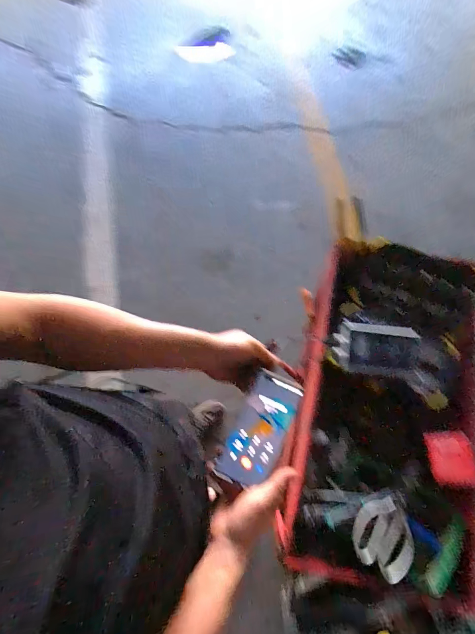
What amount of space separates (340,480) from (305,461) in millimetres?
75

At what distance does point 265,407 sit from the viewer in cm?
43.9

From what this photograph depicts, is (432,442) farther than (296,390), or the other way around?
(432,442)

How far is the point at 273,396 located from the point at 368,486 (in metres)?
0.29

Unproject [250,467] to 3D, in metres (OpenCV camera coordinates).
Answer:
(0.022, 0.218, 0.406)

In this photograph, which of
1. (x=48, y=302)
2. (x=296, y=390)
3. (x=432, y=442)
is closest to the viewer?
(x=48, y=302)

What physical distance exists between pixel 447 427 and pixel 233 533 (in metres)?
0.46

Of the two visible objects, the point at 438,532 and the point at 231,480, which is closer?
the point at 231,480

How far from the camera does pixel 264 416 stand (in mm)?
435

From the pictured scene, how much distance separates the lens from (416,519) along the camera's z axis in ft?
1.58

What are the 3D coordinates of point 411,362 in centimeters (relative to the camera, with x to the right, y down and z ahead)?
(36.3, 10.0, 57.8)

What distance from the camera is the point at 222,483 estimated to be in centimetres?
40.3

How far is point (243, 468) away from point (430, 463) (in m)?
0.38

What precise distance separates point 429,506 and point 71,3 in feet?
2.50

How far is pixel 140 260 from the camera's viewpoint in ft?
2.18

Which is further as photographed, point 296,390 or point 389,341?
point 389,341

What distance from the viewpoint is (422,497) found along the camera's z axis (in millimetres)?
493

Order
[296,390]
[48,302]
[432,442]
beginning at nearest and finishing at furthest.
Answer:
[48,302]
[296,390]
[432,442]

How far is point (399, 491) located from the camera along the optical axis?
0.50 m

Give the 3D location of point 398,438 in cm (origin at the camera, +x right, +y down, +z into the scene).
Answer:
(32.6, 24.9, 54.9)

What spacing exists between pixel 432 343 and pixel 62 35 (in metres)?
0.68

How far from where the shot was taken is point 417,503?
491 millimetres

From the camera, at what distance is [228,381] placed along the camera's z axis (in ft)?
1.65
